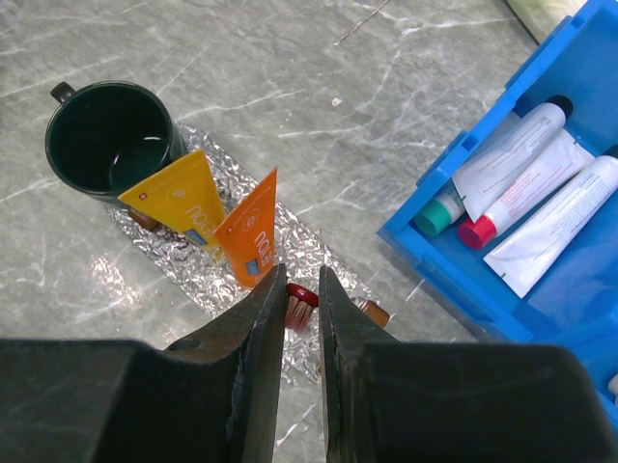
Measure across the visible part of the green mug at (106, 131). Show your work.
Actual size ≈ 8.8 cm
Endpoints: (58, 177), (150, 91)
Apparent size = √((150 - 58)² + (177 - 91)²) = 126 px
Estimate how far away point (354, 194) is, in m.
0.361
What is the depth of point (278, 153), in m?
0.367
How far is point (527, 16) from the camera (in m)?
0.385
